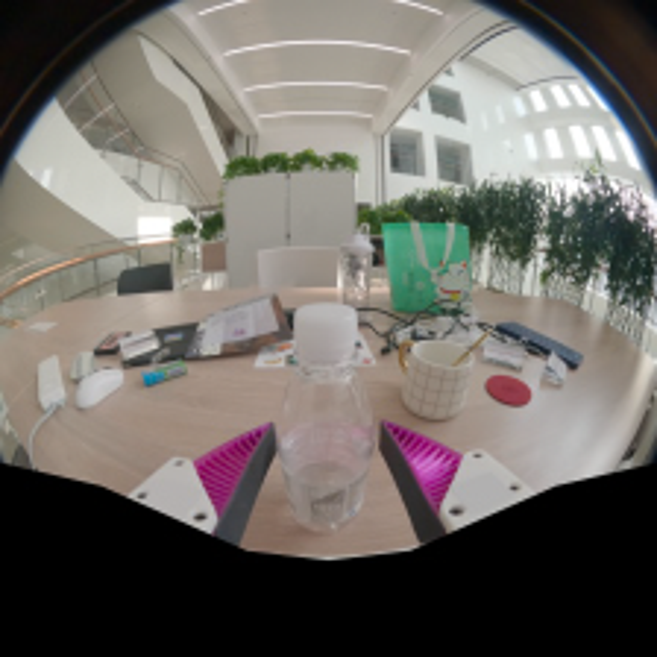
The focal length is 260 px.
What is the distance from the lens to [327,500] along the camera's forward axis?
5.09 inches

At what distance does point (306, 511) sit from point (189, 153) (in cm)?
665.6

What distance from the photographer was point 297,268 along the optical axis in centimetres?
107.6

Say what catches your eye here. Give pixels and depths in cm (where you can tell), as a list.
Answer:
- green bag [426,265]: 63.6 cm
- wooden table [177,426]: 26.1 cm
- pale cup [441,373]: 26.6 cm
- clear plastic water bottle [327,426]
- red round coaster [508,388]: 33.4 cm
- book [236,324]: 53.9 cm

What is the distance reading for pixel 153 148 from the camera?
9.747 feet

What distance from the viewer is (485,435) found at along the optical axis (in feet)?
0.819

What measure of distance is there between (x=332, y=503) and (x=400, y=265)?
2.049 feet

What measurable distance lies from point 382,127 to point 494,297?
768.2 centimetres

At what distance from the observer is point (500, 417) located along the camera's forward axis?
274 millimetres

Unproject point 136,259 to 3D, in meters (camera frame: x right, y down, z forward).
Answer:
(-3.395, -1.183, 3.398)

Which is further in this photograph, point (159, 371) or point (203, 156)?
point (203, 156)

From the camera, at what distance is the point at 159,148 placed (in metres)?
3.140

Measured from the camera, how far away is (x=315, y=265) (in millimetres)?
1077

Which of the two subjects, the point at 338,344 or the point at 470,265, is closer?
the point at 338,344

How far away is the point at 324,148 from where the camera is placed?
6.419 meters

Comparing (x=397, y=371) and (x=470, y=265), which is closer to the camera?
(x=397, y=371)

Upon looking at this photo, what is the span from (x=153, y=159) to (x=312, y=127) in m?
5.192

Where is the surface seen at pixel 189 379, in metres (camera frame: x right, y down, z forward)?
(-0.228, 0.085, 0.364)
